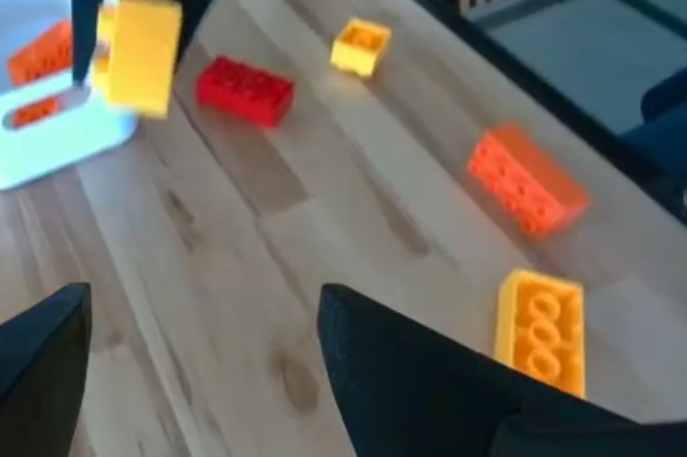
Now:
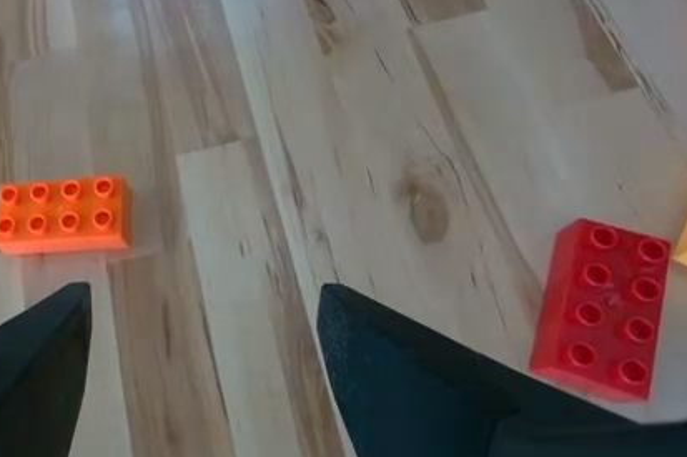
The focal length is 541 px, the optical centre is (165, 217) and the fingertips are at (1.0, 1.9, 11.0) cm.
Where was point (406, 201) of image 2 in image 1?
[280, 376]
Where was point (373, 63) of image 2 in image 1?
[231, 256]
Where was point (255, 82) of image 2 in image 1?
[132, 283]
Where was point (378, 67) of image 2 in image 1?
[236, 259]
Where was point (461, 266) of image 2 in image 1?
[334, 434]
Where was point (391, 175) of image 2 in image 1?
[264, 353]
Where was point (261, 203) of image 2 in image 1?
[154, 400]
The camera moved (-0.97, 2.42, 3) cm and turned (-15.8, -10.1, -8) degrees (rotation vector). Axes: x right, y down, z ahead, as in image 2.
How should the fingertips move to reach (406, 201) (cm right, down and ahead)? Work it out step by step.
In image 1: (280, 376)
Lens distortion: small
With the camera's turn undone = (280, 376) rotated by (15.8, 10.1, 8) degrees = (363, 248)
Parallax in y = 248 - 201 = 47 px
Pixels from centre = 248 - 217 = 31 px
Depth = (focal length · move down - pixels from centre · move ahead) / parallax = (541 · 2.42 - 31 · 3) / 47 = (1309.22 - 93) / 47 = 1216.22 / 47 = 25.9 cm
Right of the camera = (x - centre x) · depth / focal length = (406 - 165) · 25.9 / 541 = 11.5 cm
Down from the camera = (y - centre y) · depth / focal length = (201 - 217) · 25.9 / 541 = -0.8 cm
From the fingertips = (right, down, depth) - fingertips = (11.5, -0.8, 25.9) - (1.0, 1.9, 11.0) = (10.5, -2.7, 14.9) cm
Between the fingers? no
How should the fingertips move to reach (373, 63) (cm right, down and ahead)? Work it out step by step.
In image 1: (231, 256)
Lens distortion: small
With the camera's turn undone = (231, 256) rotated by (15.8, 10.1, 8) degrees = (337, 120)
Parallax in y = 120 - 63 = 57 px
Pixels from centre = 120 - 217 = -97 px
Depth = (focal length · move down - pixels from centre · move ahead) / parallax = (541 · 2.42 - (-97) · 3) / 57 = (1309.22 - (-291)) / 57 = 1600.22 / 57 = 28.1 cm
Right of the camera = (x - centre x) · depth / focal length = (373 - 165) · 28.1 / 541 = 10.8 cm
Down from the camera = (y - centre y) · depth / focal length = (63 - 217) · 28.1 / 541 = -8.0 cm
From the fingertips = (right, down, depth) - fingertips = (10.8, -8.0, 28.1) - (1.0, 1.9, 11.0) = (9.8, -9.9, 17.1) cm
Between the fingers? no
